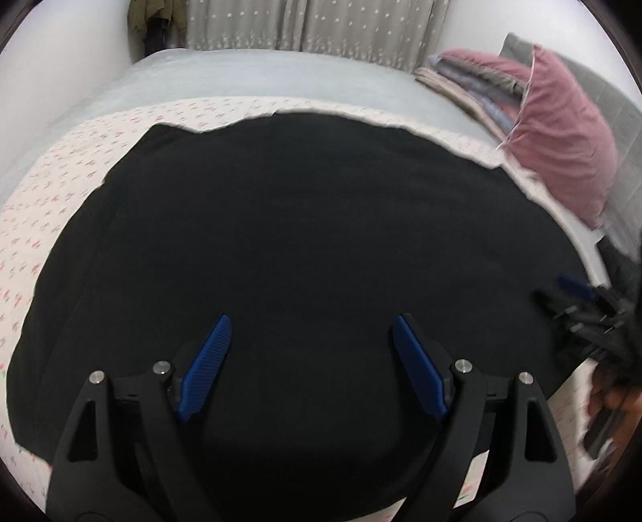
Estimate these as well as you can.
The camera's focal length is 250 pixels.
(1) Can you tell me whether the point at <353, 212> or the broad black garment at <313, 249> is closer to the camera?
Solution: the broad black garment at <313, 249>
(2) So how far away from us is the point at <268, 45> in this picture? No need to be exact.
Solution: 142 cm
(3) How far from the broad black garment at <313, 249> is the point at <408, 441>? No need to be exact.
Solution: 12 cm
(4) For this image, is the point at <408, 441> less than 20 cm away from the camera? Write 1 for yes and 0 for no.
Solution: 1
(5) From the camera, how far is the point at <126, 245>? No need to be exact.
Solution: 14 cm
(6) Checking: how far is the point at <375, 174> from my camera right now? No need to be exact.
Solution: 21 cm
